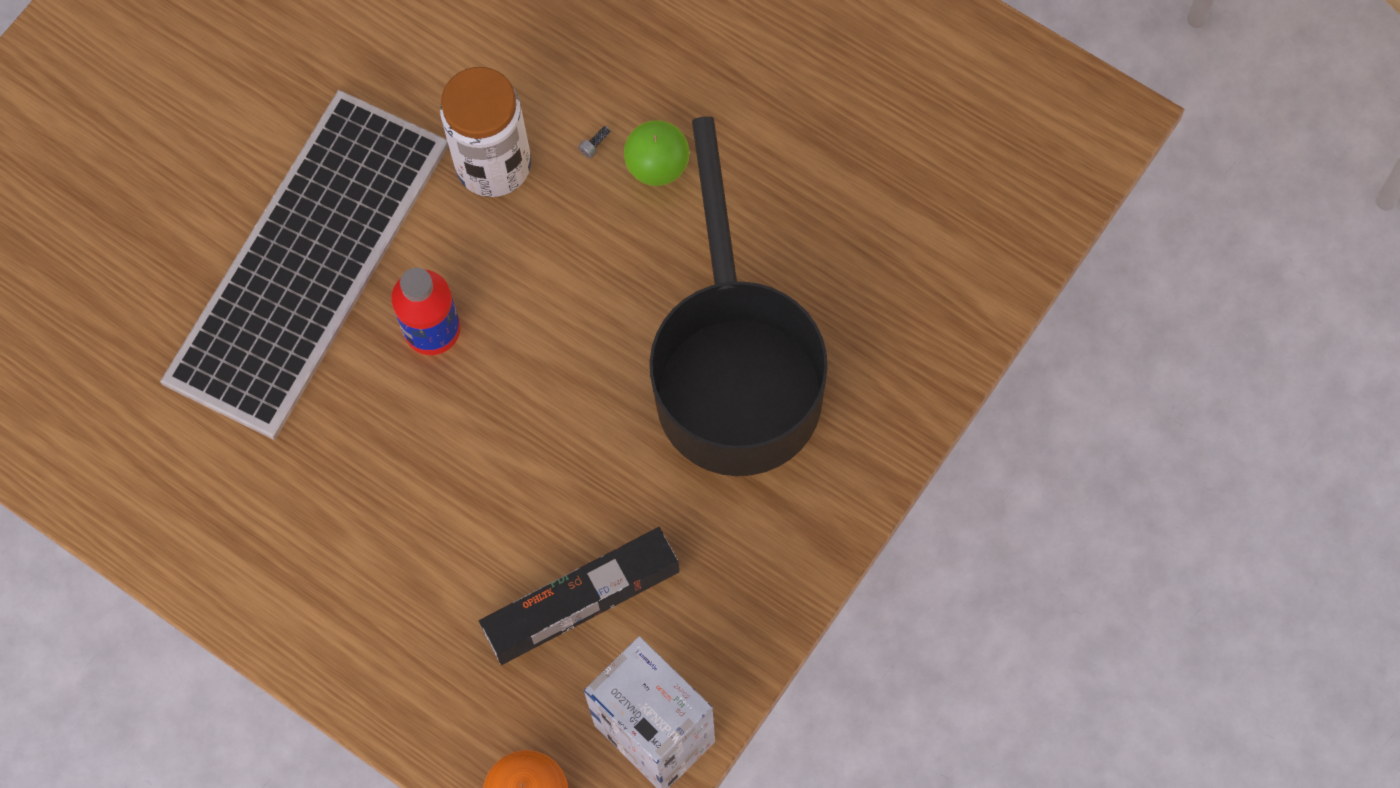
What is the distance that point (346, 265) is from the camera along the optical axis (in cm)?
248.7

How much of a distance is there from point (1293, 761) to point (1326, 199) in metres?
0.805

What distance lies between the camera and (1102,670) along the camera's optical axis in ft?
10.743

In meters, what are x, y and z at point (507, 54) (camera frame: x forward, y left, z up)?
(2.580, 0.201, 0.354)

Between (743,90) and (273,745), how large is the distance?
1.213 meters

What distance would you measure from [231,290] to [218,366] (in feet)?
0.264

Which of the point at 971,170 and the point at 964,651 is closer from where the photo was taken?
the point at 971,170

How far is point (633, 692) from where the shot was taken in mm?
2192

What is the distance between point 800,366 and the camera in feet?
8.053

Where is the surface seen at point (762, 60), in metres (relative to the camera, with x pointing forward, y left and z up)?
(2.571, -0.065, 0.346)

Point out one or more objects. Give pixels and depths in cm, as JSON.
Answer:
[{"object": "box", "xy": [580, 595], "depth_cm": 234.0}, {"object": "keyboard", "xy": [305, 264], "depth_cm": 248.8}]

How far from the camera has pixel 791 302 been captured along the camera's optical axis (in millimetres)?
2382

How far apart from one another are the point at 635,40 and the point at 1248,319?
3.992 feet

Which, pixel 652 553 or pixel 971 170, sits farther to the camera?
pixel 971 170

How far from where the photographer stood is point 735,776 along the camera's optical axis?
3.239m

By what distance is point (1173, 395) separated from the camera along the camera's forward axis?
3399 mm

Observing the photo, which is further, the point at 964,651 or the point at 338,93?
the point at 964,651

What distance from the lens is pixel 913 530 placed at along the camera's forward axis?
334.4 centimetres
